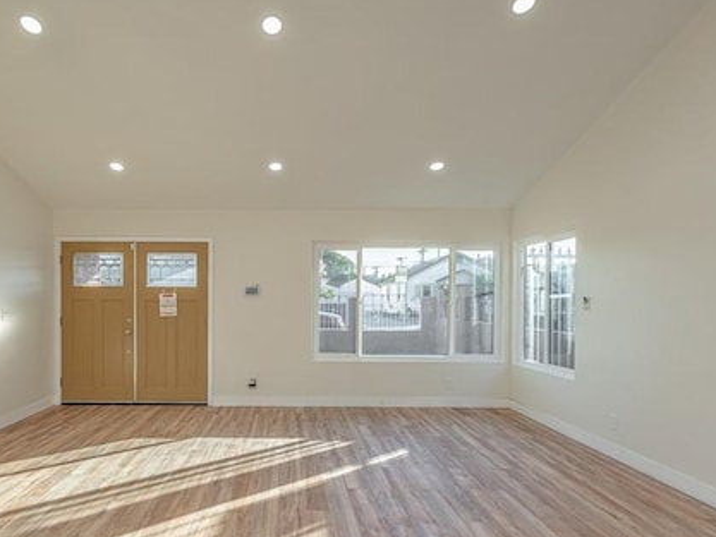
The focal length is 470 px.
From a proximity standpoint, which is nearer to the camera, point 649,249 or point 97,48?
point 97,48

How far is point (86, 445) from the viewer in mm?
3782

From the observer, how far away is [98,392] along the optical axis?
17.5 feet

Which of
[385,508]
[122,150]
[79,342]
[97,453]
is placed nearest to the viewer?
[385,508]

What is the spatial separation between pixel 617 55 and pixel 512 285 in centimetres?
279

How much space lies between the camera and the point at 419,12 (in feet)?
11.5

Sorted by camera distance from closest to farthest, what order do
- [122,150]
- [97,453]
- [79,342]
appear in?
[97,453], [122,150], [79,342]

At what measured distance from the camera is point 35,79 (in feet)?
11.7

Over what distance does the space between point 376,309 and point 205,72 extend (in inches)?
135

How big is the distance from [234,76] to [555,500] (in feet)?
12.8

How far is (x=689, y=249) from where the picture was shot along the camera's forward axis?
3660mm

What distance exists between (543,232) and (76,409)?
18.9ft

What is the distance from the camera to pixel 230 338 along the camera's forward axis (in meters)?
5.60

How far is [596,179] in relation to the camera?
15.4ft

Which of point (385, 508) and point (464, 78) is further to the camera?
point (464, 78)

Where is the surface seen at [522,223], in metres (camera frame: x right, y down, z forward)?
(1.88, -0.50, 5.95)

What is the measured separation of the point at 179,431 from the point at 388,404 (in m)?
2.59

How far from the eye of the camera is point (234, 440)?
164 inches

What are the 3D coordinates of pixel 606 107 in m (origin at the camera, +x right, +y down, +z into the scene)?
(2.08, -1.36, 4.52)

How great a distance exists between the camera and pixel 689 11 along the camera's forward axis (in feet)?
12.0

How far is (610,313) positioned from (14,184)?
5956 mm

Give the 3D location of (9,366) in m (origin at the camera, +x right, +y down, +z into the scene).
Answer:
(-3.65, 1.02, 4.32)

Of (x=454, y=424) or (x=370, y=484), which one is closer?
(x=370, y=484)
